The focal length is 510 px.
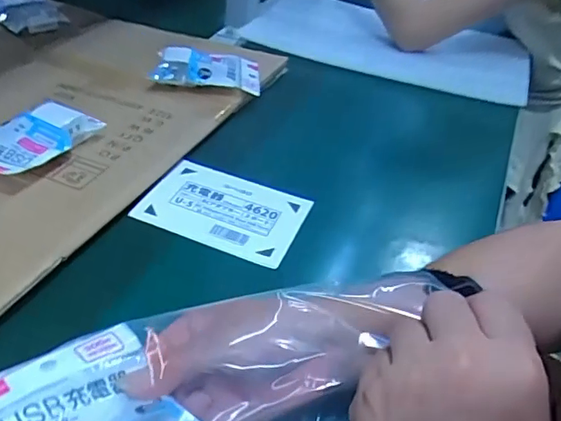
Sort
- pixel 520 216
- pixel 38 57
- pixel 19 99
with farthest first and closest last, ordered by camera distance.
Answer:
pixel 520 216 → pixel 38 57 → pixel 19 99

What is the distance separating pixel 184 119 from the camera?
597mm

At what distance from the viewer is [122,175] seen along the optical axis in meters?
0.499

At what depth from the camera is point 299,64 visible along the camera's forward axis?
2.521 ft

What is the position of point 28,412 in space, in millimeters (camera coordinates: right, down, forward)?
(-121, 97, 224)

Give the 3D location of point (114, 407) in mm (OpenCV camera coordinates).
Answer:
(-86, 102, 247)

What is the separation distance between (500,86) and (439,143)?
0.101 metres

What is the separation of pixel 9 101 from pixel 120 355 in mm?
454

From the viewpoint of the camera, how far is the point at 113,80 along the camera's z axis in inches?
25.32

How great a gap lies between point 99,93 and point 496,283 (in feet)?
1.621

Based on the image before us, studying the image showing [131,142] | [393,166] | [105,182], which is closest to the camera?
[105,182]

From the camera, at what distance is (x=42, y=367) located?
0.252m

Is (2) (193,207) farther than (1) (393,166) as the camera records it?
No

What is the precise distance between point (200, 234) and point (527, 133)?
0.664 meters

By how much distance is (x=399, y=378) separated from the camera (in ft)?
0.677

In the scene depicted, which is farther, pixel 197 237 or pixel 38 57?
pixel 38 57

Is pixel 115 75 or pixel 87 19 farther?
pixel 87 19

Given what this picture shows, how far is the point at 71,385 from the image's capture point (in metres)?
0.243

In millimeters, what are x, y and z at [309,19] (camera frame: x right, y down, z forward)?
(41, -301, 873)

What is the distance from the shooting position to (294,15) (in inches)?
34.48

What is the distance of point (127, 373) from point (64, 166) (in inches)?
11.49

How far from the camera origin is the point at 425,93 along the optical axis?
740 millimetres

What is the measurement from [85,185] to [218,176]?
0.137 meters
